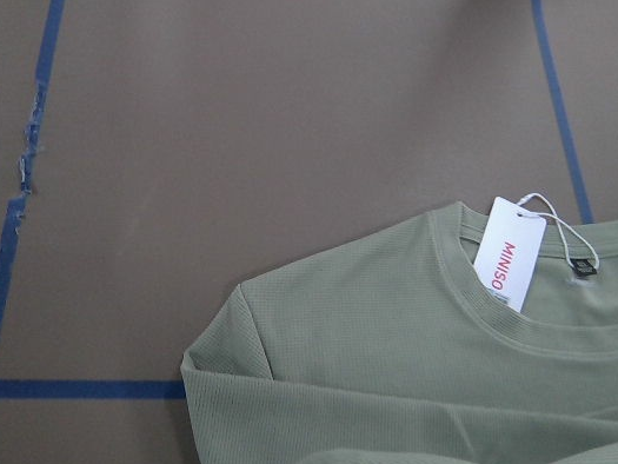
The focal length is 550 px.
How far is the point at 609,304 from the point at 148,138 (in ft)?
1.112

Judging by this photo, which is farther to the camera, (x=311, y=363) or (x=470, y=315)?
(x=470, y=315)

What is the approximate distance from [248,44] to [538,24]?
0.259 meters

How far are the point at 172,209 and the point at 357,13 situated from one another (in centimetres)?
22.8

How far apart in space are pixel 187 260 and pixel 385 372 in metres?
0.141

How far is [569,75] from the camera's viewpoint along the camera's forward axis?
1.521 ft

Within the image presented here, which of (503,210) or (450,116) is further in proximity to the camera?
(450,116)

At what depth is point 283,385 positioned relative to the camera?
320 mm

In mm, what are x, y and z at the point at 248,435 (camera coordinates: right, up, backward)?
(-34, -115, -312)

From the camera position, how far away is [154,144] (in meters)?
0.372

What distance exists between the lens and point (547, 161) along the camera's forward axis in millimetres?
425

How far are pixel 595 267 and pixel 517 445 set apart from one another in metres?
0.142

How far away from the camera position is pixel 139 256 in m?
0.341

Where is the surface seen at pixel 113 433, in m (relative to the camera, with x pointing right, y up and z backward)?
(-0.108, -0.111, -0.301)

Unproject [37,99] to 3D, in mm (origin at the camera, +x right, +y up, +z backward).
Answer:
(-185, 90, -369)

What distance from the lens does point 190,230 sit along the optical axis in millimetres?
353

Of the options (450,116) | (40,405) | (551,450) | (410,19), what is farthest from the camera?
(410,19)

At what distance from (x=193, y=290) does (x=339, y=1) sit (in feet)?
0.884

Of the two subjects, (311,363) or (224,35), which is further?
(224,35)

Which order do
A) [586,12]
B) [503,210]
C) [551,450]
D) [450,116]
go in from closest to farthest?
[551,450] → [503,210] → [450,116] → [586,12]

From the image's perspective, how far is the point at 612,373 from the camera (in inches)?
14.22

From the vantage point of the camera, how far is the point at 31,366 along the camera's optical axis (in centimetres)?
30.7

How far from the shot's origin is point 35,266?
1.076ft
